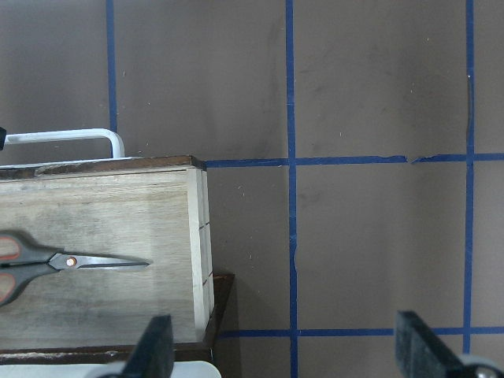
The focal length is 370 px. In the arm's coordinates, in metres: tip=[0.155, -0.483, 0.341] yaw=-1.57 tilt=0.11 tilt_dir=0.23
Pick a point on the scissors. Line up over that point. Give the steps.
Scissors: pixel (25, 261)
Going straight down, the gripper lands at: (271, 233)
Error right in the image ≈ -0.262 m
Error up in the image ≈ -0.011 m
Image right, in the arm's axes = (cos(yaw), sin(yaw)) = (cos(-1.57), sin(-1.57)) = (0.001, -1.000)
Image up, in the arm's axes = (-sin(yaw), cos(yaw)) = (1.000, 0.001)
Move = error right × image right + error up × image up = -0.262 × (0.001, -1.000) + (-0.011) × (1.000, 0.001) = (-0.011, 0.262) m
Goal = tip + move = (0.155, -0.483) + (-0.011, 0.262) = (0.144, -0.221) m
Length of the move = √((-0.011)² + 0.262²) = 0.262 m
Lined up already (within 0.02 m)? 0.262 ≥ 0.02, so no
